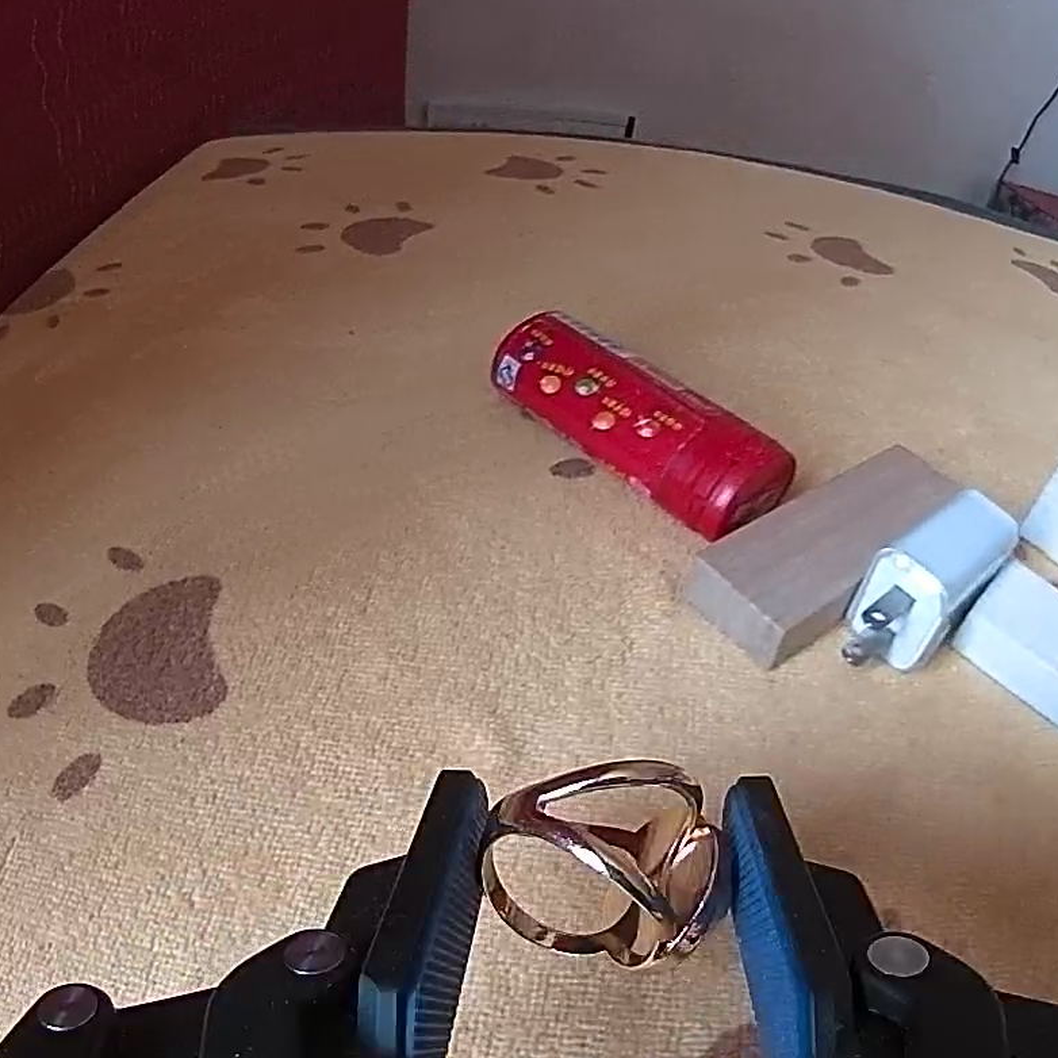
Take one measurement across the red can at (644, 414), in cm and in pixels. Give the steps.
Real size ≈ 2.9 cm
Endpoints: (610, 467), (669, 378)
Size in pixels = sqrt((669 - 610)^2 + (467 - 378)^2) = 107 px
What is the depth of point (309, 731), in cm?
16.4
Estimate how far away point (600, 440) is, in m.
0.217
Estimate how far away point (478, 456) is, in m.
0.232
